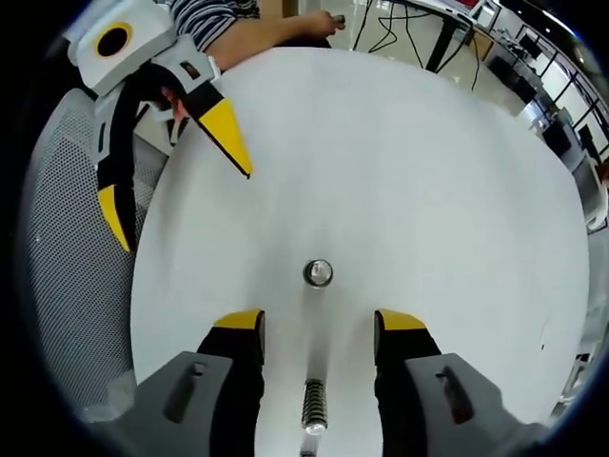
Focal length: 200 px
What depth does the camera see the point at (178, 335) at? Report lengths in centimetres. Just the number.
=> 13.1
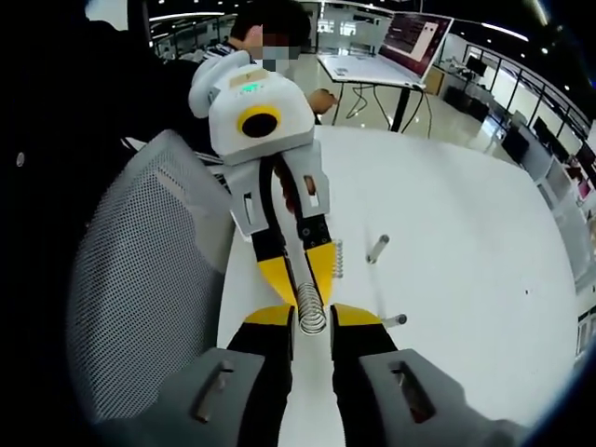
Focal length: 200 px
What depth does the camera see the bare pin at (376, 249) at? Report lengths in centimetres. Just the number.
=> 23.0
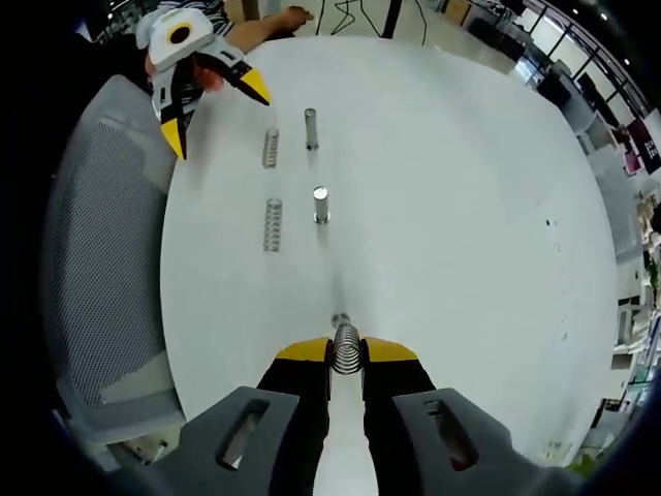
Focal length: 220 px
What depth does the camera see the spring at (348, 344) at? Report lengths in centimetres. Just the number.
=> 11.5
